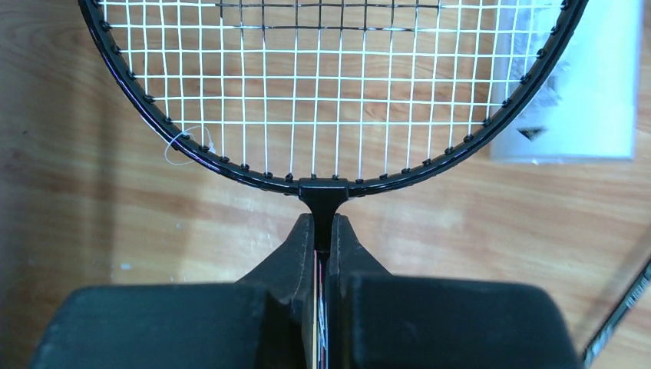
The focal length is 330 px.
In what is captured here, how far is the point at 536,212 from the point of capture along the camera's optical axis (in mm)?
218

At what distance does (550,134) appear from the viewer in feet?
0.637

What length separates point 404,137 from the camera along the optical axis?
0.739 ft

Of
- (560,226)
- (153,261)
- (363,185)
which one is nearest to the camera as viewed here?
(363,185)

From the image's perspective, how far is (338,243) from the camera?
0.341ft

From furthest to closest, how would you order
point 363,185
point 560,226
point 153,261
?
1. point 153,261
2. point 560,226
3. point 363,185

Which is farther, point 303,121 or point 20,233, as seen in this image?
point 20,233

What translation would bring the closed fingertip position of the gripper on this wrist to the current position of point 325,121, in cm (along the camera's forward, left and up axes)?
(8.1, -0.8, 6.1)

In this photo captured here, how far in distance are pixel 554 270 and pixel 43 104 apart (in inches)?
15.40

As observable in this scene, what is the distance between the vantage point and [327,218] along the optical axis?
136 mm

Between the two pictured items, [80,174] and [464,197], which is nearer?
[464,197]

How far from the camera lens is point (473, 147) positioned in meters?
0.123

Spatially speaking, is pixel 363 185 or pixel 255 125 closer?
pixel 363 185

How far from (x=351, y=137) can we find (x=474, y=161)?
0.084 meters

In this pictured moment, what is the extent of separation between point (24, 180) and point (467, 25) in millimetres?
349

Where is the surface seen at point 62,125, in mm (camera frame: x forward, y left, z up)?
(252, 200, 44)

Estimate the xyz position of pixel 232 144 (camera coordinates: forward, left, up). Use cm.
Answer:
(23.8, 6.4, 2.8)

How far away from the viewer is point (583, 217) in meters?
0.215

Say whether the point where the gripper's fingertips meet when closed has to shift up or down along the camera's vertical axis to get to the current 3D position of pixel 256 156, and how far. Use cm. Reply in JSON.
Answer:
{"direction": "up", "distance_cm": 3.7}

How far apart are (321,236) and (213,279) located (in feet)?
0.517

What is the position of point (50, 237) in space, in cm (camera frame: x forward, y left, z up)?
(25.5, 21.3, -4.3)

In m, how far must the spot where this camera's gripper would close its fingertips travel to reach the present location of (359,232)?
0.088

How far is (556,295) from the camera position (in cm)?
21.7

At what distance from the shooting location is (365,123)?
0.743 ft

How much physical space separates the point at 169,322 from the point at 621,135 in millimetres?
254

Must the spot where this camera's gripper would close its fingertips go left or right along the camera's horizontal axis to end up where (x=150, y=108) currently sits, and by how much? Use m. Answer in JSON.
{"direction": "left", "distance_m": 0.062}

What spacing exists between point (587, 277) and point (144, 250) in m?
0.311
